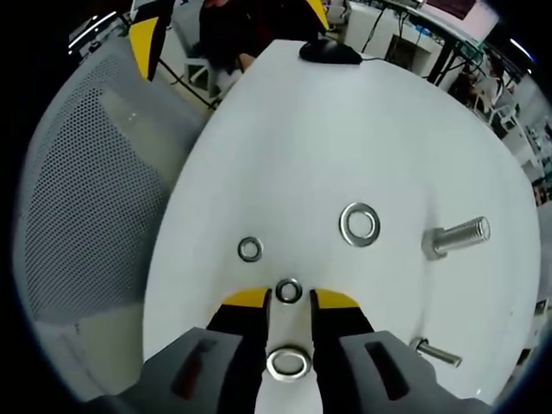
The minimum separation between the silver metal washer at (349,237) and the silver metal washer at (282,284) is 4.7 cm.
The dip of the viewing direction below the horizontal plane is 70°.
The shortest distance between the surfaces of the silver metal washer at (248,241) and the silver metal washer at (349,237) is 5.8 cm.
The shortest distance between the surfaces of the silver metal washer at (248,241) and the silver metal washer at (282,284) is 2.2 cm.
